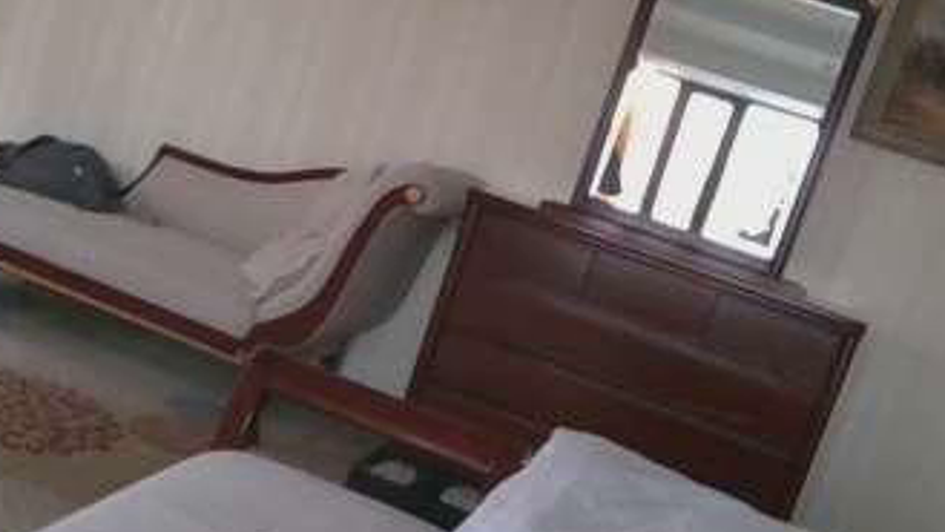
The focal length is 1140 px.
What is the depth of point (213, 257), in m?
3.551
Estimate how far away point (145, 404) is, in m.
3.164
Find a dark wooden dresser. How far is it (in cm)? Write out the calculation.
Location: (587, 326)
Endpoints: (442, 288), (825, 422)
Size in pixels = √((825 - 442)² + (422 - 288)²) = 406 px
Actual size ≈ 113.3 cm
Distance from the camera = focal length × actual size / size in pixels = 1140 × 113.3 / 406 = 318.1 cm
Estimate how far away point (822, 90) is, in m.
3.455
